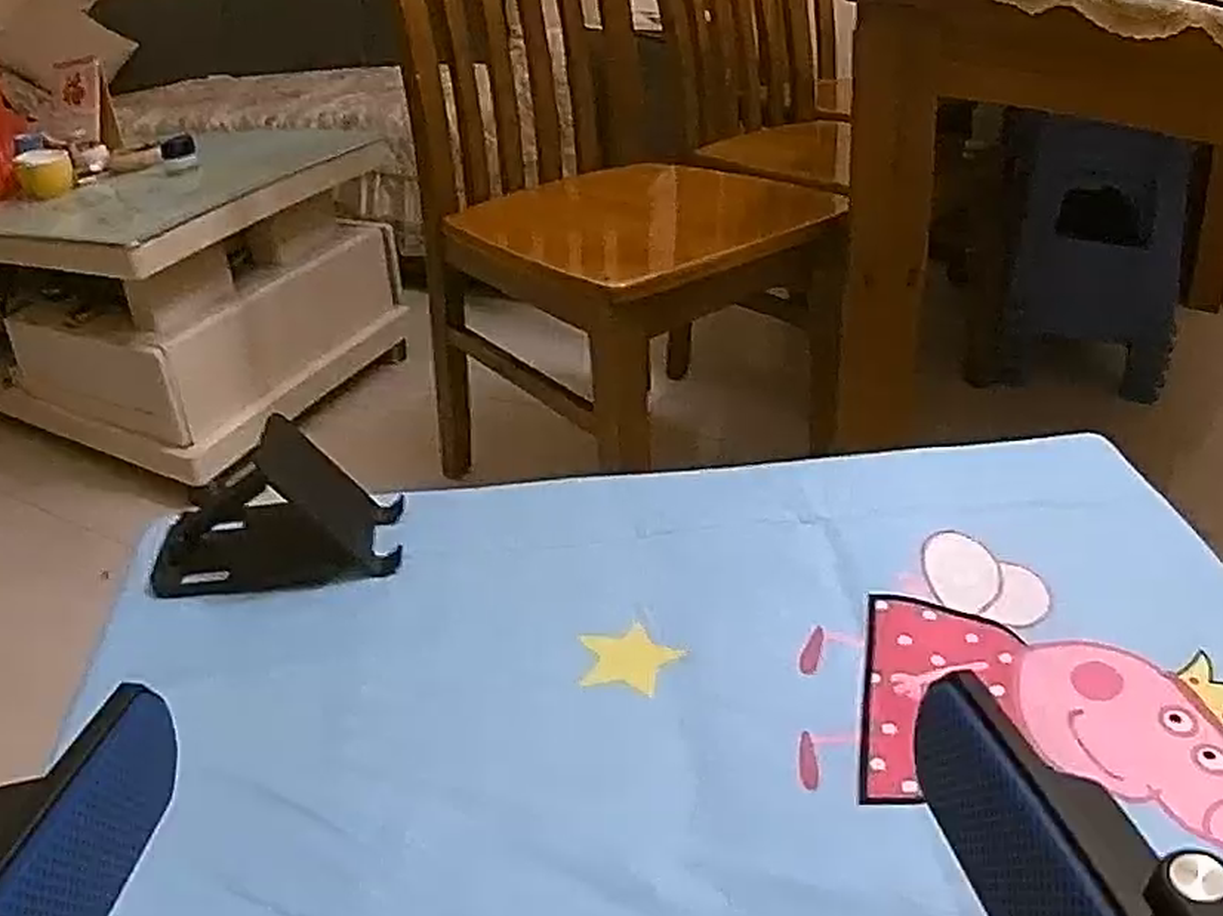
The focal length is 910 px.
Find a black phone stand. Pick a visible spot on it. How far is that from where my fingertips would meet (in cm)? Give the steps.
Where the fingertips would meet: at (537, 672), depth ≈ 13.1 cm
Black phone stand: at (273, 533), depth ≈ 50.7 cm
Ahead = object depth - fingertip depth = 50.7 - 13.1 = 37.6 cm
Right of the fingertips ≈ -15.3 cm
Down from the fingertips ≈ 2.1 cm
Distance = √(ahead² + right² + down²) = √(37.6² + (-15.3)² + 2.1²) = 40.6 cm
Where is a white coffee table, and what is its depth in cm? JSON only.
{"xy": [132, 258], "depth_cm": 117.3}
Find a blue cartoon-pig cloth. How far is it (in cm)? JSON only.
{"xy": [536, 822], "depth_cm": 34.1}
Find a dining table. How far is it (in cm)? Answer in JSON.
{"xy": [1171, 77], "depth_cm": 69.5}
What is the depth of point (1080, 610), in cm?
40.8
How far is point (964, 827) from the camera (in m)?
0.10
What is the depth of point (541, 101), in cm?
123.5
